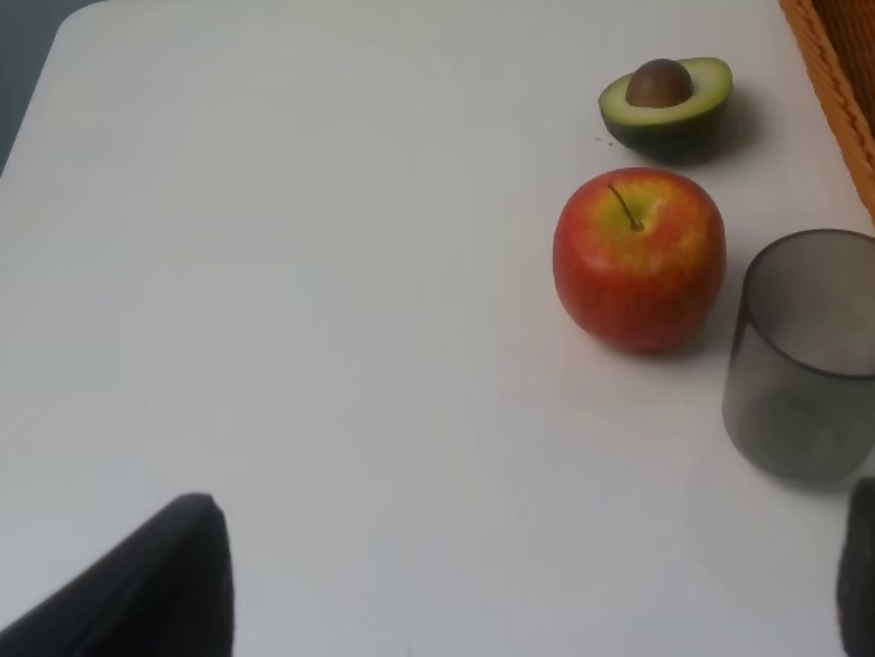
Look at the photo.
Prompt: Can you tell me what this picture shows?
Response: It shows a red apple, half an avocado and a see-through grey cup on a white table, with the edge of a woven basket in the corner.

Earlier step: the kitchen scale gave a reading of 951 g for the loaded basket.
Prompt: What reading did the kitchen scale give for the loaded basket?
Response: The scale gave a reading of 951 g.

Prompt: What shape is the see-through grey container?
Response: It is shaped like a cylinder with an open round top.

Prompt: Tell the distance of the fingers tips to the apple at (x=638, y=259). (in m)
Response: 0.284

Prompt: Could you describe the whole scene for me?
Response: A white tabletop is mostly empty on the left, while an avocado half with its pit, a red and yellow apple and a translucent grey cup sit towards the right. Part of a brown woven basket shows in the upper right corner. Dark gripper fingers poke in at the bottom left and bottom right.

